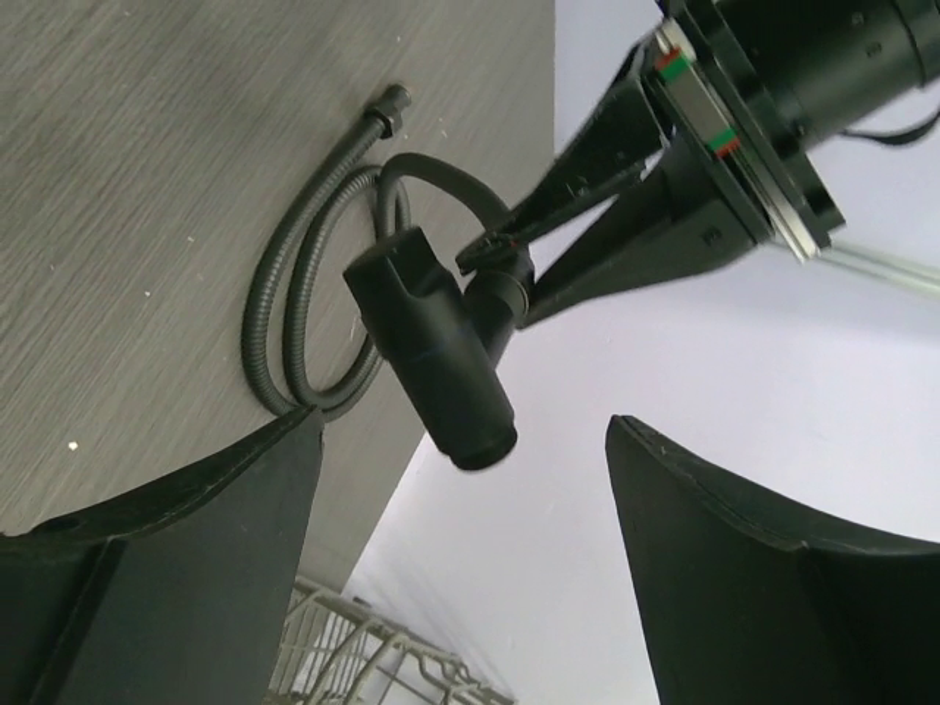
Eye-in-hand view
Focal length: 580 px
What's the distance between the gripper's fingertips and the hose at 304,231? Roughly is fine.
about 26 cm
